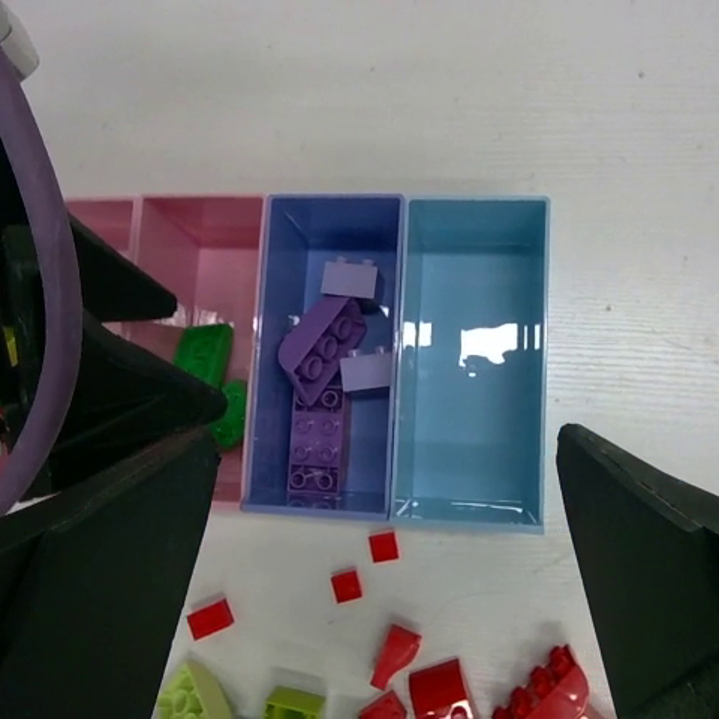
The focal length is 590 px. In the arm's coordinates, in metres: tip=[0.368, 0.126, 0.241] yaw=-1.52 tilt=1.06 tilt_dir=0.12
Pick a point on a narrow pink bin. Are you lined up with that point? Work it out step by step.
Narrow pink bin: pixel (198, 243)
Going straight down, the gripper lands at: (439, 459)
Gap right in the picture ≈ -0.154 m
Gap up in the picture ≈ 0.141 m
Picture right, in the arm's axes = (cos(yaw), sin(yaw)) = (cos(-1.52), sin(-1.52)) = (0.051, -0.999)
Picture up, in the arm's axes = (-sin(yaw), cos(yaw)) = (0.999, 0.051)
Move = gap right × picture right + gap up × picture up = -0.154 × (0.051, -0.999) + 0.141 × (0.999, 0.051) = (0.133, 0.161) m
Target = tip + move = (0.368, 0.126) + (0.133, 0.161) = (0.501, 0.287) m
Distance to move = √(0.133² + 0.161²) = 0.209 m
Lined up (within 0.02 m)? 0.209 ≥ 0.02, so no
